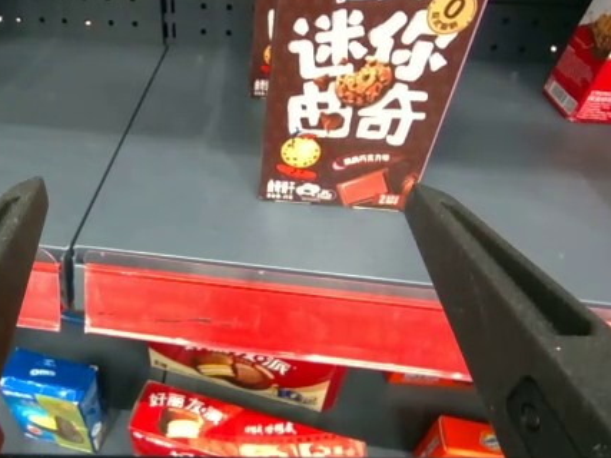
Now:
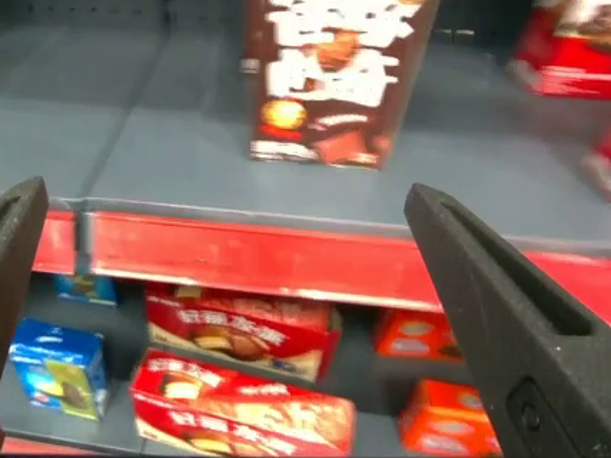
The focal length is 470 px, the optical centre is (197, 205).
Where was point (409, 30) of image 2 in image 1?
[442, 62]
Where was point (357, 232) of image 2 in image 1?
[381, 290]
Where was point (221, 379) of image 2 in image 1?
[223, 416]
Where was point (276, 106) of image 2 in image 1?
[293, 144]
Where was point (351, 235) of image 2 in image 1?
[374, 294]
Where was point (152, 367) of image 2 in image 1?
[150, 402]
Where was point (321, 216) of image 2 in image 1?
[340, 271]
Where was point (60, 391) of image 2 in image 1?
[54, 425]
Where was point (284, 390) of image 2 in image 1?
[290, 428]
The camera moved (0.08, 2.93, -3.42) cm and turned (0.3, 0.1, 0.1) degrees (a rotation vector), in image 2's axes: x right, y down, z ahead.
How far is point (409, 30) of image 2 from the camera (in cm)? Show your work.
Match in image 1: (442, 62)
Lens distortion: small
Corrected for the turn = (442, 62) rotated by (-0.3, -0.1, -0.1) degrees = (440, 64)
Parallax in y = 64 - 30 = 34 px
Pixels from centre = 64 - 205 = -141 px
Depth = (focal length · move down - pixels from centre · move ahead) / parallax = (470 · 2.93 - (-141) · (-3.42)) / 34 = (1377.1 - 482.22) / 34 = 894.88 / 34 = 26.3 cm
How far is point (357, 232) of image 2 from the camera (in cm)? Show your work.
Match in image 1: (381, 290)
Lens distortion: small
Corrected for the turn = (381, 290) rotated by (-0.3, -0.1, -0.1) degrees = (380, 292)
Parallax in y = 292 - 232 = 60 px
Pixels from centre = 292 - 205 = 87 px
Depth = (focal length · move down - pixels from centre · move ahead) / parallax = (470 · 2.93 - 87 · (-3.42)) / 60 = (1377.1 - (-297.54)) / 60 = 1674.64 / 60 = 27.9 cm
